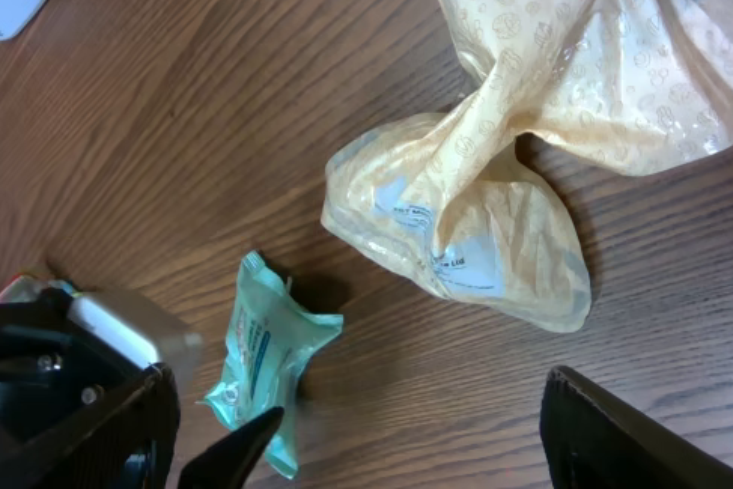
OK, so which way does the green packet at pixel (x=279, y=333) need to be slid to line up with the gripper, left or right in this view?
Right.
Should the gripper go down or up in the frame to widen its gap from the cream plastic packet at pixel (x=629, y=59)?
Down.
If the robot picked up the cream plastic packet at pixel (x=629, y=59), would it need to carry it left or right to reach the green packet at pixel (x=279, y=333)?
Left.
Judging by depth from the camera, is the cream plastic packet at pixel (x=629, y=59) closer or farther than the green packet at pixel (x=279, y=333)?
Closer.
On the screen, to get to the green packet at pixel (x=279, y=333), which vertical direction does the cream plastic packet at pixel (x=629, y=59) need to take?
Down.
